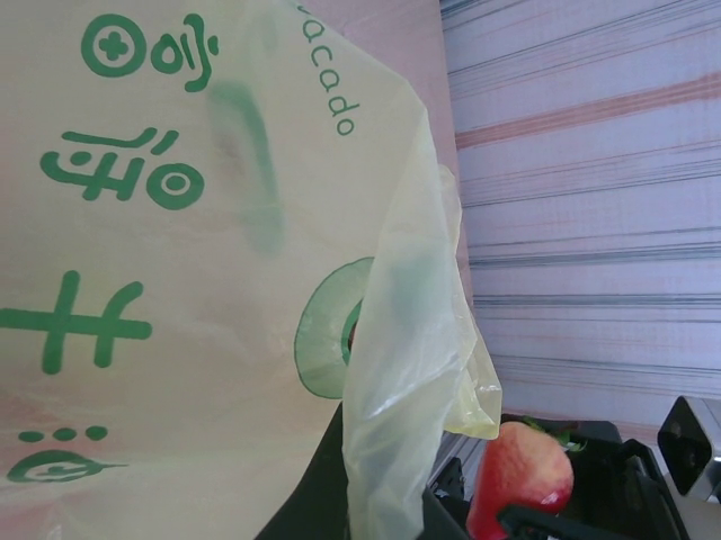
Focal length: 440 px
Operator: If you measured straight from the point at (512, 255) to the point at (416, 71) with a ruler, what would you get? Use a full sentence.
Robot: The direct distance between the point at (512, 255) and the point at (416, 71) works out to 14 inches.
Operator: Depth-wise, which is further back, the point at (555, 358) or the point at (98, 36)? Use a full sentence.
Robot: Seen from the camera, of the point at (555, 358) and the point at (98, 36) the further one is the point at (555, 358).
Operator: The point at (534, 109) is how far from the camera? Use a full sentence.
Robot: Relative to the camera, the point at (534, 109) sits at a depth of 28 inches.
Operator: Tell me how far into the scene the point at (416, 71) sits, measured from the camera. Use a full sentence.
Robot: In camera coordinates, the point at (416, 71) has a depth of 24 inches.
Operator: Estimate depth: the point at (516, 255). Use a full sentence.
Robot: The distance from the camera to the point at (516, 255) is 30 inches.
